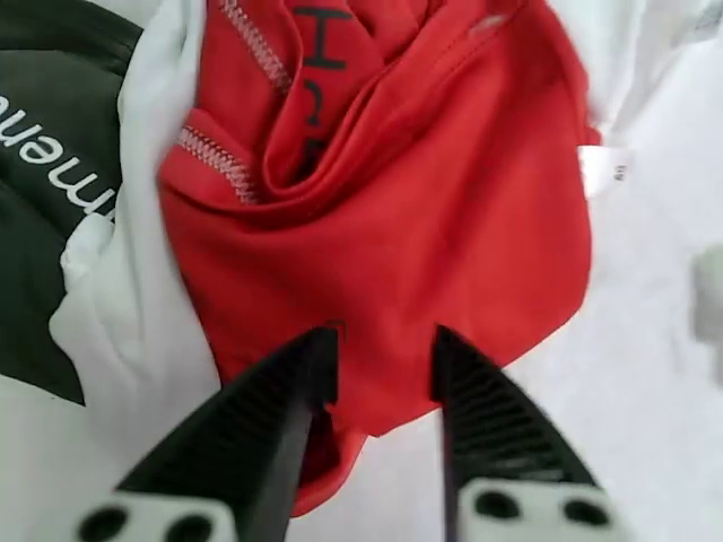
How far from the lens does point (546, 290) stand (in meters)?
0.162

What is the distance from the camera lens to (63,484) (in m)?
0.243

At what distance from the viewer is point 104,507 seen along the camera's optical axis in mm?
73

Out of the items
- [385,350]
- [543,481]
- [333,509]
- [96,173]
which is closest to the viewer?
[543,481]

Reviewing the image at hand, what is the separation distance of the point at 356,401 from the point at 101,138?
0.135 metres

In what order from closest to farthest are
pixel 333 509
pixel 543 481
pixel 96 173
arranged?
pixel 543 481, pixel 96 173, pixel 333 509

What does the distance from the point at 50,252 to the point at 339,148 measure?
0.106m

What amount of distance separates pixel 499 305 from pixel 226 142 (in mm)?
98

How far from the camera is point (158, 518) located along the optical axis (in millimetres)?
71

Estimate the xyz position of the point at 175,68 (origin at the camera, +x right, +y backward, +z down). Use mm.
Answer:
(-63, -173, -69)

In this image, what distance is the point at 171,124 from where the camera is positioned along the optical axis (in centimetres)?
16.8

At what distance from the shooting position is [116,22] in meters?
0.221

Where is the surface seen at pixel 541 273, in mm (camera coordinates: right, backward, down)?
(56, -159, 1)

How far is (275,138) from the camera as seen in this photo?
0.496 ft

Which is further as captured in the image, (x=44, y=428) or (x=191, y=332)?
(x=44, y=428)

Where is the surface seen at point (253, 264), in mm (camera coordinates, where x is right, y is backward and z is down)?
(-32, -151, -2)

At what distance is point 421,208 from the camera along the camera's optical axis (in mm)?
148

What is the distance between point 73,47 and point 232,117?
0.114m

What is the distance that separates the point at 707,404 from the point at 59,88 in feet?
0.915

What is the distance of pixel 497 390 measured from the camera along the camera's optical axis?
0.348ft

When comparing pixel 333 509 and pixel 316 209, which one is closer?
pixel 316 209

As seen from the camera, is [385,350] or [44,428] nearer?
[385,350]

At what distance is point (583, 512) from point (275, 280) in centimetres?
10.2
